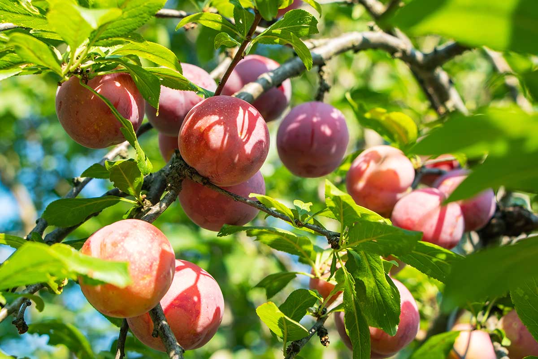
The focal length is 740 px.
How big is the green leaf near (127, 133) along its longest side in cm? Answer: 6.0 cm
